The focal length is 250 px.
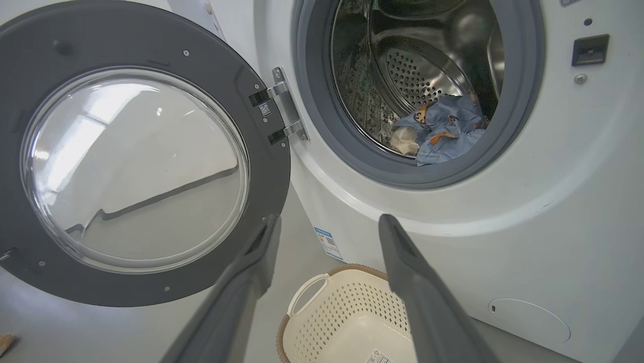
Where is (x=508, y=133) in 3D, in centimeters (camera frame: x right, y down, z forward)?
(18.8, -4.8, 24.2)

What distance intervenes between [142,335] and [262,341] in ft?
1.332

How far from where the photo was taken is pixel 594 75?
0.178 m

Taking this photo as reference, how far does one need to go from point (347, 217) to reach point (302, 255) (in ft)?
0.998

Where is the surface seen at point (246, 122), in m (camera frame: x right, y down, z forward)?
(-0.122, -0.095, 0.399)

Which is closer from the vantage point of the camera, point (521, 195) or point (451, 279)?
point (521, 195)

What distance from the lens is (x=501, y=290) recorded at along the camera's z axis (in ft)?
1.106

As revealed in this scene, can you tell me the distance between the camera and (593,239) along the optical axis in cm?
22.5

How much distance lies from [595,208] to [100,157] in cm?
55.9

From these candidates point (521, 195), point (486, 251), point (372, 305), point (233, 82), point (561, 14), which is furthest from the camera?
point (372, 305)

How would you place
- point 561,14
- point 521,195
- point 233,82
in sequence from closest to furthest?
point 561,14, point 521,195, point 233,82

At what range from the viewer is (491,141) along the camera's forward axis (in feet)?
0.843

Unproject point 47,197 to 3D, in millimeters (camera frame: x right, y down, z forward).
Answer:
(-363, 22, 307)

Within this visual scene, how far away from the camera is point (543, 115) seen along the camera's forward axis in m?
0.216

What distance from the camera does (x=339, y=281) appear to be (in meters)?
0.484

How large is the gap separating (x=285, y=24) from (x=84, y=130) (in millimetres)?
303

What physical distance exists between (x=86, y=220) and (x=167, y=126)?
6.78 inches

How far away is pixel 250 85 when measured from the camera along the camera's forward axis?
38.8 centimetres

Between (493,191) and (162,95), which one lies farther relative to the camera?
(162,95)

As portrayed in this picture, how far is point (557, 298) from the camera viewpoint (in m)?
0.283

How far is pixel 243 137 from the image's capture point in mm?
402

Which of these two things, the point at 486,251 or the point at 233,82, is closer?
the point at 486,251

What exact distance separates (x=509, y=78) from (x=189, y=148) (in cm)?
39.8
